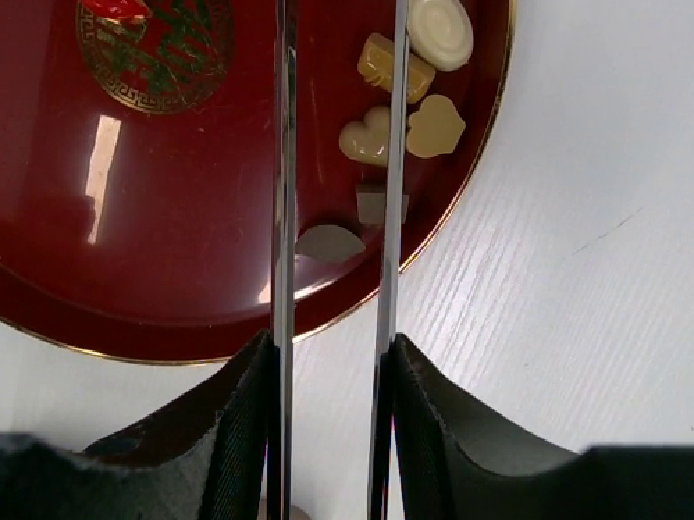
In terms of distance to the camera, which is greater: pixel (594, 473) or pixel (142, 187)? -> pixel (142, 187)
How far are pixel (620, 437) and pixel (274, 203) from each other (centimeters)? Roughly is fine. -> 23 cm
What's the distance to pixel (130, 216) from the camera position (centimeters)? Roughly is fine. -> 26 cm
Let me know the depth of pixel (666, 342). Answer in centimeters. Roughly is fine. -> 28 cm
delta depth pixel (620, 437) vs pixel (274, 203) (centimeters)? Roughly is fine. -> 4 cm
